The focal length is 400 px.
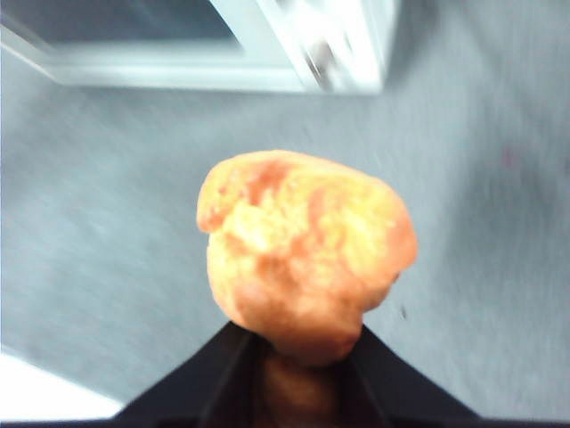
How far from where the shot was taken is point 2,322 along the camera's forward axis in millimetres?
414

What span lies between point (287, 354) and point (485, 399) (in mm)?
228

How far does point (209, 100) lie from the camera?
390 millimetres

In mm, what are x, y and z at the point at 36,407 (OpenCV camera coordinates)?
(-238, 182, 373)

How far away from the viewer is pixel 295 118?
0.354m

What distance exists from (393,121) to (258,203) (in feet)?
0.865

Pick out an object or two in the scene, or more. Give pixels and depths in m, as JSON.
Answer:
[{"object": "golden-brown bread", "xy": [303, 254], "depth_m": 0.080}, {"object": "oven", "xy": [268, 45], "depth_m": 0.286}]

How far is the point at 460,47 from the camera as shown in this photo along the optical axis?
317mm

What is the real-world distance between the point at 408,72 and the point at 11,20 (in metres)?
0.360

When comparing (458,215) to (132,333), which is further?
(132,333)

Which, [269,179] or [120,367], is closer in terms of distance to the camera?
[269,179]

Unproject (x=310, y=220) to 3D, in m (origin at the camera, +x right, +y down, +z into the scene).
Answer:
(0.004, 0.002, 0.081)

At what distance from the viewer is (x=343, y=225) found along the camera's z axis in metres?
0.081

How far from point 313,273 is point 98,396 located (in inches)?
13.98

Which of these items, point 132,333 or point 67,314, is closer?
point 132,333

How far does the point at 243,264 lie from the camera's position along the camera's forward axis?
0.081 meters

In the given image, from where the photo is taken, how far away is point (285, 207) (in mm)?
82

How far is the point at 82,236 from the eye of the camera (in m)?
0.405
